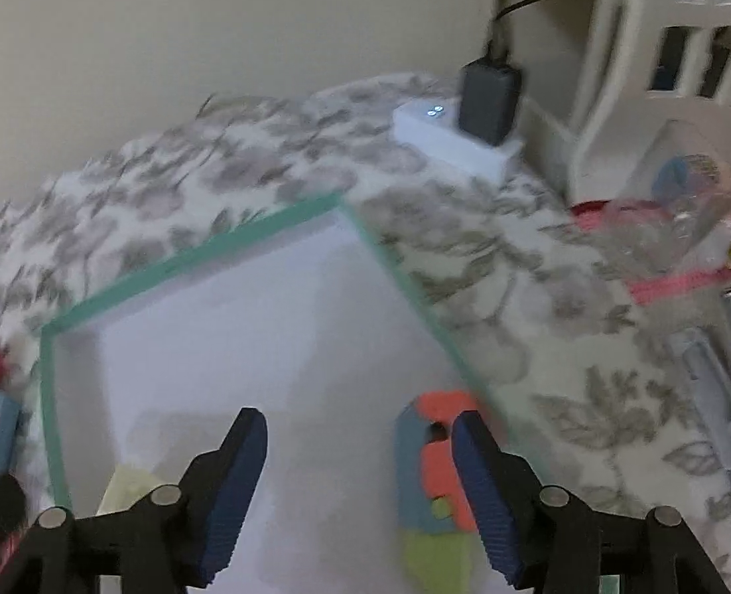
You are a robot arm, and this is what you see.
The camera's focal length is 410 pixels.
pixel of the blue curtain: not in the image
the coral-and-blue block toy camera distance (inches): 6.7
